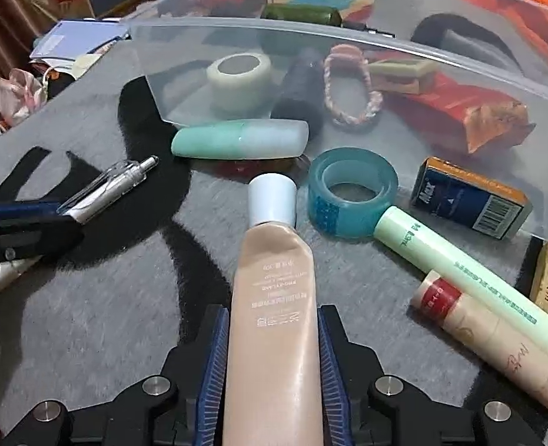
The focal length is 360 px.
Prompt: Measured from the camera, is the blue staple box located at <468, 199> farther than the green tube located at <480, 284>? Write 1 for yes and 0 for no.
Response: 1

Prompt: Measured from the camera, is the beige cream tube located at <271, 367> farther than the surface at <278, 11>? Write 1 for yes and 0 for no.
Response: 0

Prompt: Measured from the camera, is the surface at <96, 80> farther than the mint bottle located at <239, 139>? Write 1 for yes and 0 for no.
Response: 1

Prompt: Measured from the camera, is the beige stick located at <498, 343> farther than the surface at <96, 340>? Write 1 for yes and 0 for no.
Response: 0

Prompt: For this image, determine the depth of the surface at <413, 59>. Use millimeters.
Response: 113 millimeters from the camera.

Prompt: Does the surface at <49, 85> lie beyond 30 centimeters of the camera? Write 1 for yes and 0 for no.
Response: 1

